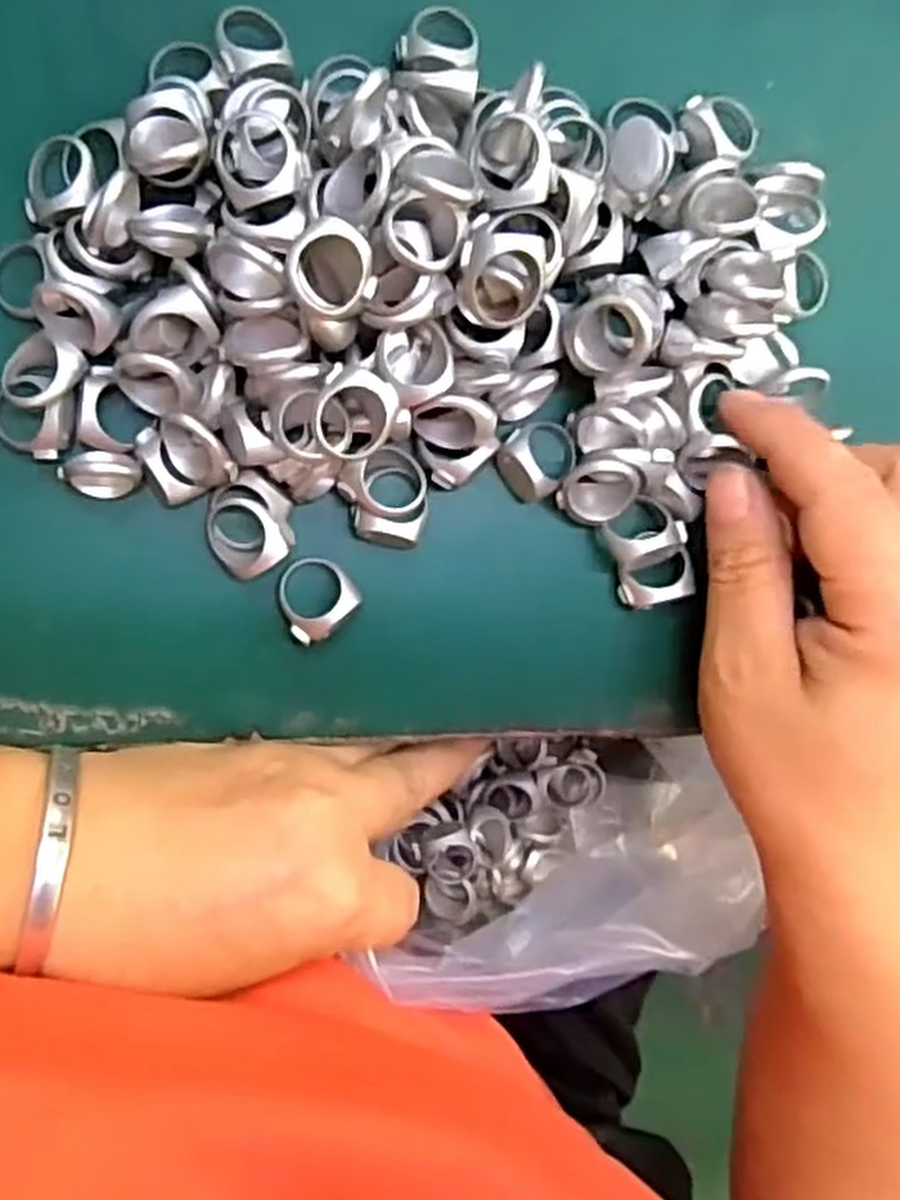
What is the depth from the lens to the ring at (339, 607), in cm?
25.7
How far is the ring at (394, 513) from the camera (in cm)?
25.7
